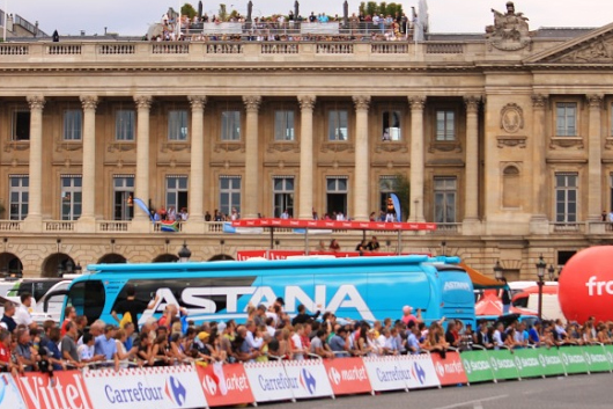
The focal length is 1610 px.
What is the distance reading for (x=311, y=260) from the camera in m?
50.0

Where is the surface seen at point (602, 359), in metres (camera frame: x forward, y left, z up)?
(50.86, -9.26, -4.86)

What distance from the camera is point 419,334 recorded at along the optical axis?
1616 inches

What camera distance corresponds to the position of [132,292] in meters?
45.6

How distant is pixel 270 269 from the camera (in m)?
49.9

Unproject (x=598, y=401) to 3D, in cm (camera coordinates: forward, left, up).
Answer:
(3567, -641, -432)

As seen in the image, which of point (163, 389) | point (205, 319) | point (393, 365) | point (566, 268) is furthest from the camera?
point (566, 268)

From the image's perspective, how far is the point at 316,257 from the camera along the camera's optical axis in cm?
5123

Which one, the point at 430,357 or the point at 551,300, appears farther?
the point at 551,300

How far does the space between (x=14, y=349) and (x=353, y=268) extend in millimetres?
22036

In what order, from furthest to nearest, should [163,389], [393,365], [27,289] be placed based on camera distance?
1. [27,289]
2. [393,365]
3. [163,389]

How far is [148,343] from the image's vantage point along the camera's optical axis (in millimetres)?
32021

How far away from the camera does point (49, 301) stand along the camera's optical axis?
62.6m

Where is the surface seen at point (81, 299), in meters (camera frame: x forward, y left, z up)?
(48.89, 6.82, -2.88)

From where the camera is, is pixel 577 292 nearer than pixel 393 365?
No

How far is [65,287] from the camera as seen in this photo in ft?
200

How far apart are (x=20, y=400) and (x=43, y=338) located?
205 cm

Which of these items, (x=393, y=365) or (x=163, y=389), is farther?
(x=393, y=365)

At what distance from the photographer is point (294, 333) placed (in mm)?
36955

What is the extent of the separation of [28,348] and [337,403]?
7.92 meters

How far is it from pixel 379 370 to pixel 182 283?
13.1 meters

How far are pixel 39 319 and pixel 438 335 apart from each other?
19499mm

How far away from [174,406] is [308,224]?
3739 centimetres
